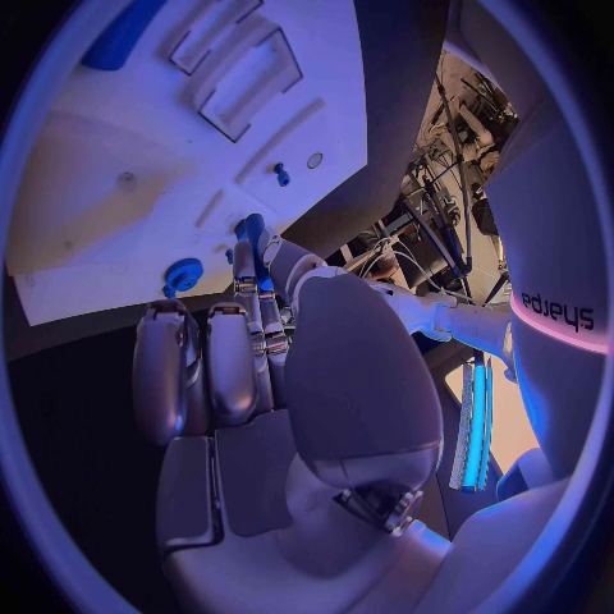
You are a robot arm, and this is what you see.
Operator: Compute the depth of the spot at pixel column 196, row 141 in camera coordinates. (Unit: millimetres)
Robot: 98 millimetres from the camera.
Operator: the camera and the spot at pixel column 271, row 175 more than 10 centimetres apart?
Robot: yes
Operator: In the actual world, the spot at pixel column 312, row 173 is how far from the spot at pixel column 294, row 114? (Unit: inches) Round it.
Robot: I'd say 3 inches.
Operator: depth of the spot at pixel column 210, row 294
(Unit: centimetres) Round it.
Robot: The camera is 39 centimetres from the spot at pixel column 210, row 294.
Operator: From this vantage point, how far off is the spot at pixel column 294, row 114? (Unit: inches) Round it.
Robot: It's roughly 5 inches from the lens.
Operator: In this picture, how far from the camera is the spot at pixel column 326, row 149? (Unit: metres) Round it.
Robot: It's 0.18 metres away.
